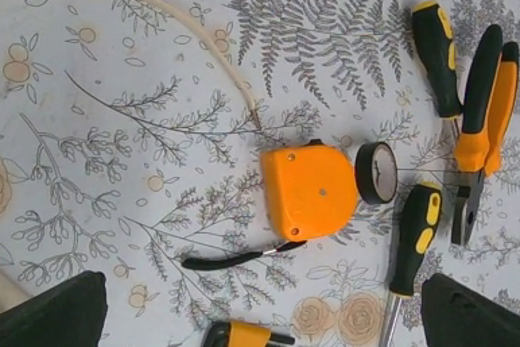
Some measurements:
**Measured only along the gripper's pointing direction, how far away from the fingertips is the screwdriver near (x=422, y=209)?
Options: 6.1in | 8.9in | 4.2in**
6.1in

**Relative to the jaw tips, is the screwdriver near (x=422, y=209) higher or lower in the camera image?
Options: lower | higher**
higher

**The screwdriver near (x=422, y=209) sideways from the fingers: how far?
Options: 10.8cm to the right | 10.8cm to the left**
10.8cm to the right

